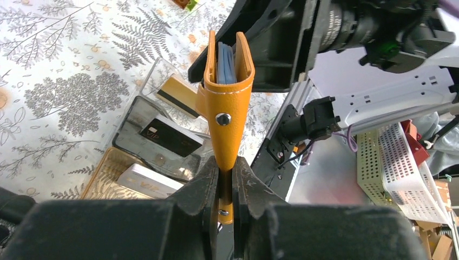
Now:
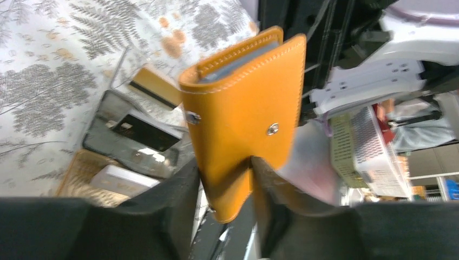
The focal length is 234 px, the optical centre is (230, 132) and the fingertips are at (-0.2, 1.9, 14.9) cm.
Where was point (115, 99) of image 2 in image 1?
[144, 105]
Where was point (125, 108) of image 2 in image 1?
[152, 114]
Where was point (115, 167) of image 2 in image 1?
[140, 166]
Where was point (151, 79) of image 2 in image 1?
[177, 88]
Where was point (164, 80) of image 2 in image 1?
[189, 89]
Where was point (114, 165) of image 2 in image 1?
[139, 164]
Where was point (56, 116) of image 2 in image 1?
[92, 119]
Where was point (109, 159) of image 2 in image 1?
[135, 158]
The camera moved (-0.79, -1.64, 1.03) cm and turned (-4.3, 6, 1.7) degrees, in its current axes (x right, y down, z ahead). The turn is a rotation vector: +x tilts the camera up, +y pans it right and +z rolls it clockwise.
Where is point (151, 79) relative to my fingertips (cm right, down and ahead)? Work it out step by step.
In image 1: (177, 88)
Lens distortion: small
Corrected for the turn = (177, 88) rotated by (4.3, -6, -1.7) degrees = (148, 70)
Disparity in y = 70 − 79 = -9 px, too small to triangulate
Depth by eye ≈ 36.0 cm
Right of the camera ≈ -12.3 cm
Down from the camera ≈ -8.2 cm
Offset = (right, down, depth) − fingertips = (-12.3, -8.2, 36.0) − (-0.2, 1.9, 14.9) = (-12.1, -10.1, 21.1) cm
Would the fingertips close on that exact spot? no
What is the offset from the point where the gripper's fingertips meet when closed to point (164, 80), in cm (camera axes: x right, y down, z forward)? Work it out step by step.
In image 1: (189, 89)
Lens distortion: small
Corrected for the turn = (189, 89) rotated by (4.3, -6, -1.7) degrees = (161, 71)
Disparity in y = 71 − 80 = -9 px, too small to triangulate
Depth by eye ≈ 36.2 cm
Right of the camera = (x − centre x) × depth ÷ focal length = (164 − 230) × 36.2 ÷ 234 = -10.2 cm
Down from the camera = (y − centre y) × depth ÷ focal length = (80 − 132) × 36.2 ÷ 234 = -8.0 cm
Offset = (right, down, depth) − fingertips = (-10.2, -8.0, 36.2) − (-0.2, 1.9, 14.9) = (-10.0, -9.9, 21.3) cm
Would the fingertips close on that exact spot? no
